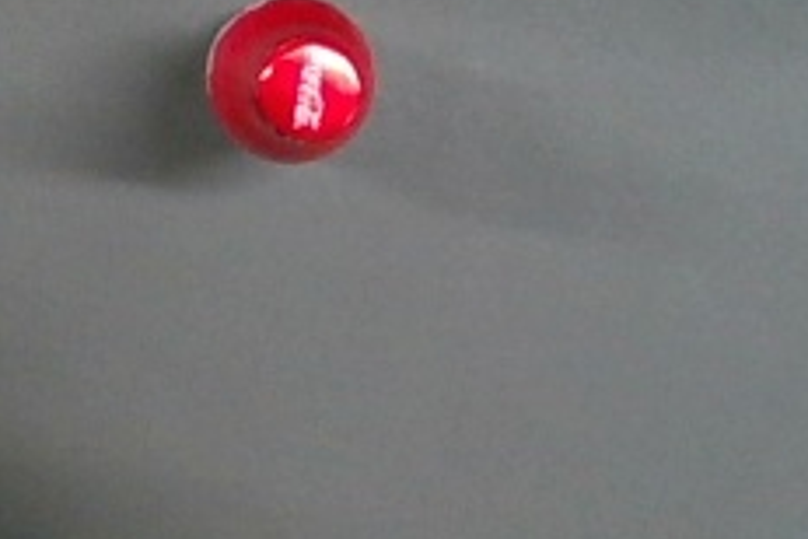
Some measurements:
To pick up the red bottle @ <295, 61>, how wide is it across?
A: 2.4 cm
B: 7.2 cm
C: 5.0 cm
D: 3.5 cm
C: 5.0 cm
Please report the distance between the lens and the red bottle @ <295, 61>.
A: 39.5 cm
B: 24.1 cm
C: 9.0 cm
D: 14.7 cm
A: 39.5 cm
